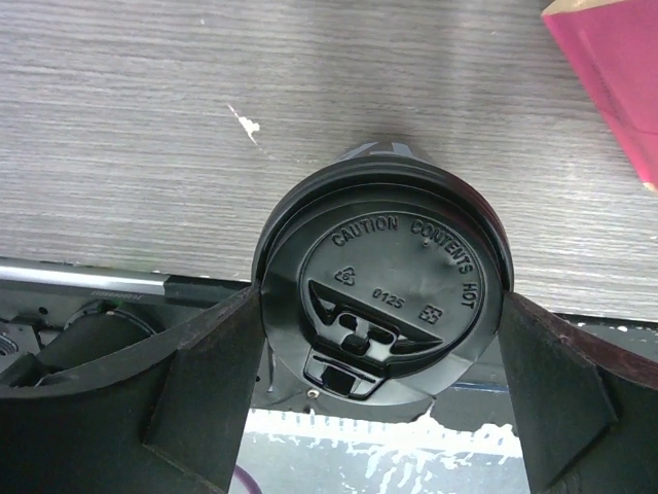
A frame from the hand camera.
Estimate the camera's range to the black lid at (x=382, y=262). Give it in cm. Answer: The camera is 13.4 centimeters from the black lid at (x=382, y=262).
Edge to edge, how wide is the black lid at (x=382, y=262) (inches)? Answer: Roughly 3.1 inches.
